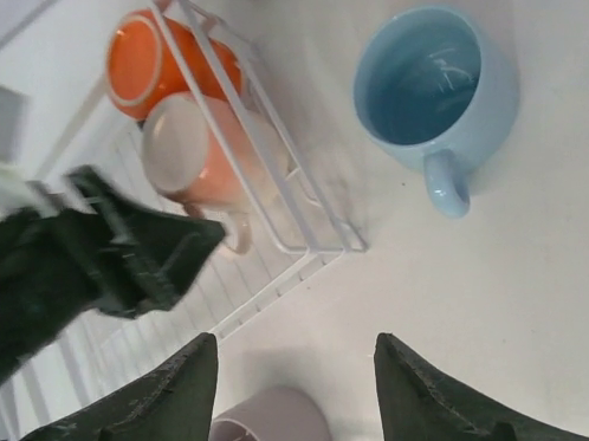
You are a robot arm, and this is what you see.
Along the gripper's pointing direction, would the orange mug at (x=146, y=59) lie beyond a 10 cm advance? Reply YES or NO.
YES
From the wrist camera, does the orange mug at (x=146, y=59) show up left or right of the gripper?
left
